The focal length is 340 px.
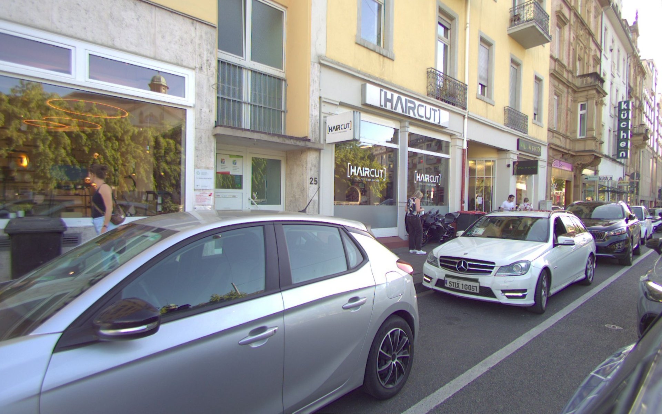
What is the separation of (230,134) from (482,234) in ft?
16.4

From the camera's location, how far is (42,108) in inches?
434

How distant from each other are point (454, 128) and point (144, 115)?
31.6ft

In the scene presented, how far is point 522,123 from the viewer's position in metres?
15.4

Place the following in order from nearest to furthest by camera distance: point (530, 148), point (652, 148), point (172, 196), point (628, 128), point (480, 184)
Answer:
point (172, 196) → point (530, 148) → point (480, 184) → point (628, 128) → point (652, 148)

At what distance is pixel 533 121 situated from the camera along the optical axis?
54.3 feet

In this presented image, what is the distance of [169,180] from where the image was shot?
7.34 metres

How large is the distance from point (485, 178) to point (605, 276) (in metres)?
10.6

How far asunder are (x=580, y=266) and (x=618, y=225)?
13.3 ft

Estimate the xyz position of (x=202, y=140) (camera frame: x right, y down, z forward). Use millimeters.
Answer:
(-2216, -1067, 6109)

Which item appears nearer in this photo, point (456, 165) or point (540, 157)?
point (456, 165)

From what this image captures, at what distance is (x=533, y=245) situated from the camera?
5168mm

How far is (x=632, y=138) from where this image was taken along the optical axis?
2859 centimetres

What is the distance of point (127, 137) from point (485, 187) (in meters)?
15.6

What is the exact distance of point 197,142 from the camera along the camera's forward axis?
239 inches

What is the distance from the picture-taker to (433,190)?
13.9 m

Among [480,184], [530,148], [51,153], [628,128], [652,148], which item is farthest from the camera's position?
[652,148]

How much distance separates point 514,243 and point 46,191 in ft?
38.2

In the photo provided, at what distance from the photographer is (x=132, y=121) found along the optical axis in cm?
995

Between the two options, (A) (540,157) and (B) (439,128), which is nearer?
(B) (439,128)

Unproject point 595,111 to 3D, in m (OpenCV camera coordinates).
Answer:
(16.10, -5.27, 20.51)

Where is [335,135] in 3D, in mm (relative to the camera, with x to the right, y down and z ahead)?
(195, -1491, 7791)

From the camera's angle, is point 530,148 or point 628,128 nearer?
point 530,148
